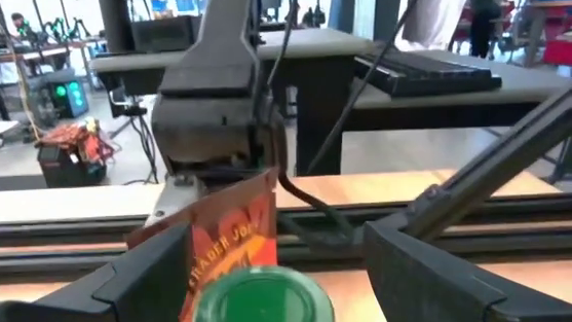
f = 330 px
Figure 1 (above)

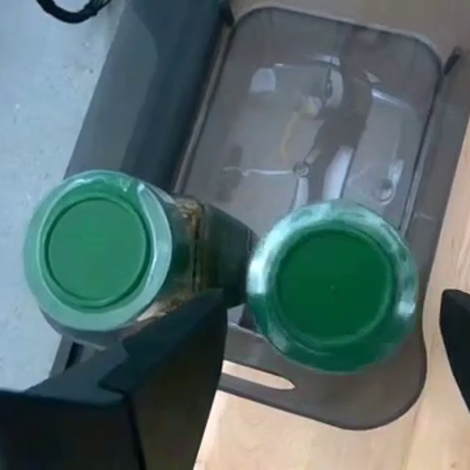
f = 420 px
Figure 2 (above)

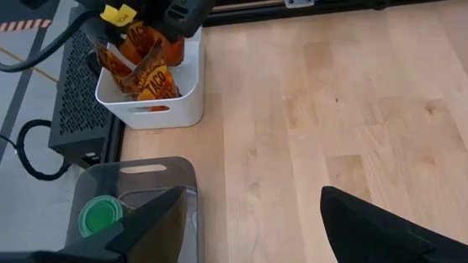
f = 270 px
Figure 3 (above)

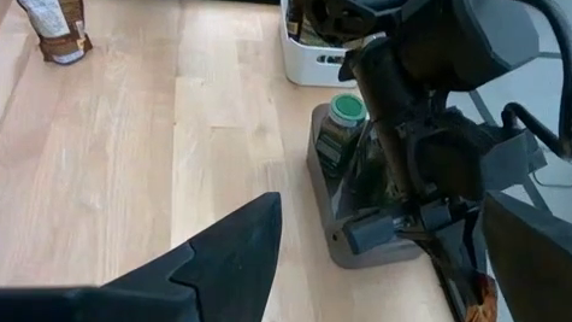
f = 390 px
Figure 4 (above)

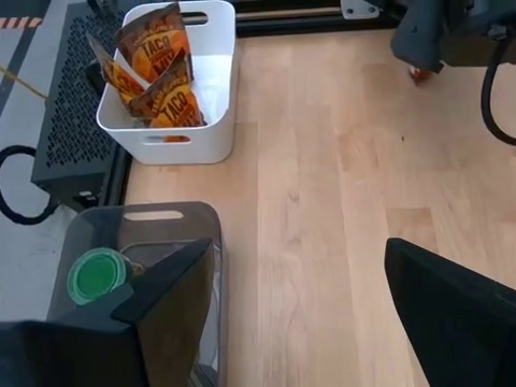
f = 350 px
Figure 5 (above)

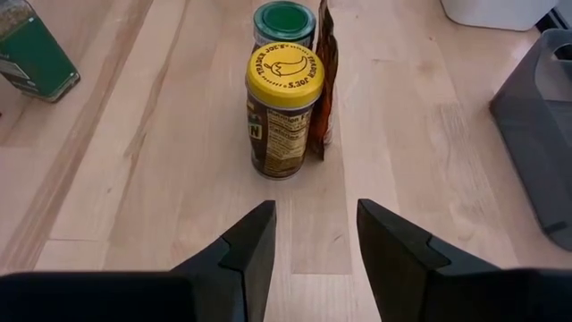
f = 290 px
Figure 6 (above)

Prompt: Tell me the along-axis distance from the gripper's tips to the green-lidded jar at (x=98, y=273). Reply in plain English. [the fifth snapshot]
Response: That'd be 12.5 cm.

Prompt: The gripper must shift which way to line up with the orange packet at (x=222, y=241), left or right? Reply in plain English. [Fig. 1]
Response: Pretty sure it's left.

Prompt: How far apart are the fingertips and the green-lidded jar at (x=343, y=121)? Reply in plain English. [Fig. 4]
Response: Distance is 34.5 cm.

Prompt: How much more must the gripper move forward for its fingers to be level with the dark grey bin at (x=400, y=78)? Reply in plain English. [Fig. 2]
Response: That'd be 14.8 cm.

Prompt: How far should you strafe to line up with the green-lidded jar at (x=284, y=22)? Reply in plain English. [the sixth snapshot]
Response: About 1.3 cm left, I think.

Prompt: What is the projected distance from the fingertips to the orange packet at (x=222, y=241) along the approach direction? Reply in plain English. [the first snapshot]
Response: It's 3.4 cm.

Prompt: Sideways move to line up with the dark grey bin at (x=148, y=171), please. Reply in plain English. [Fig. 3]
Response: Best guess: 11.2 cm left.

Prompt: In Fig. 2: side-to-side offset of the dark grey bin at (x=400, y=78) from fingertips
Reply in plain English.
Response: 4.5 cm right, more or less.

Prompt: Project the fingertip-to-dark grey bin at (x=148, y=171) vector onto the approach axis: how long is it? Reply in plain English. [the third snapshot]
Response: 21.2 cm more.

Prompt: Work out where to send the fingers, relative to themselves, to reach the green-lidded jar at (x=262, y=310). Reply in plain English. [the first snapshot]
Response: 0.5 cm left, 1.6 cm down and 1.5 cm back to get there.

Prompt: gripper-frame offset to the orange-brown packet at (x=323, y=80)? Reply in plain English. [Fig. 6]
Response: About 1.2 cm right, 4.0 cm up and 9.0 cm forward.

